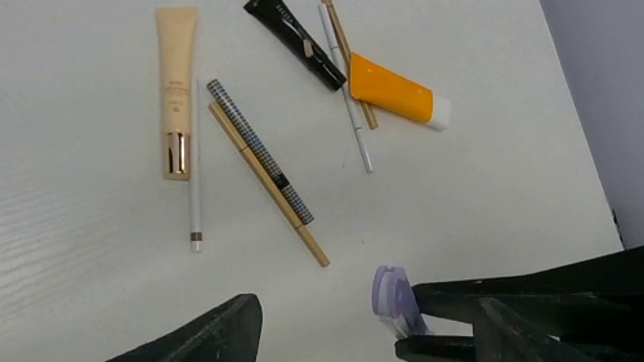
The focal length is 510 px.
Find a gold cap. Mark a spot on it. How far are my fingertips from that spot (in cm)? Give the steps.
Where the fingertips would meet: at (366, 306), depth: about 14.9 cm
Gold cap: at (177, 143), depth: about 34.1 cm
Forward = object depth - fingertip depth = 34.1 - 14.9 = 19.2 cm
Right of the fingertips: about -13.6 cm
Down from the fingertips: about -8.8 cm
Distance = sqrt(forward^2 + right^2 + down^2) = sqrt(19.2^2 + (-13.6)^2 + (-8.8)^2) = 25.1 cm
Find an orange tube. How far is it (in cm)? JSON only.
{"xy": [380, 86], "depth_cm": 44.9}
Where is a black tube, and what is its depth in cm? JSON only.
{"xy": [265, 5], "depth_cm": 39.6}
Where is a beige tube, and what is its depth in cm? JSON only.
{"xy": [174, 21], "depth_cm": 35.4}
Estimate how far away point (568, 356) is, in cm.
9.6
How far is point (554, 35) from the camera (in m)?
0.70
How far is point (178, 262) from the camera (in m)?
0.35
